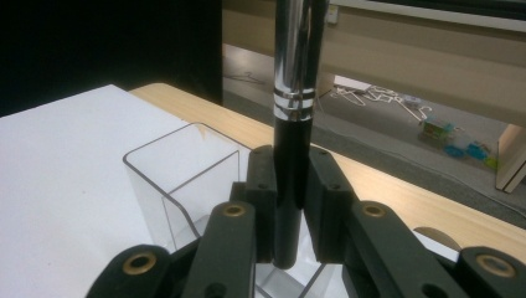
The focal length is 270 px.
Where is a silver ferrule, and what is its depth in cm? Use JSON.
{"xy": [300, 14], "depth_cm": 5.6}
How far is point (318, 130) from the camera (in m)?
1.69
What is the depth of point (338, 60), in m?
1.52
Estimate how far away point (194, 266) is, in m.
0.05
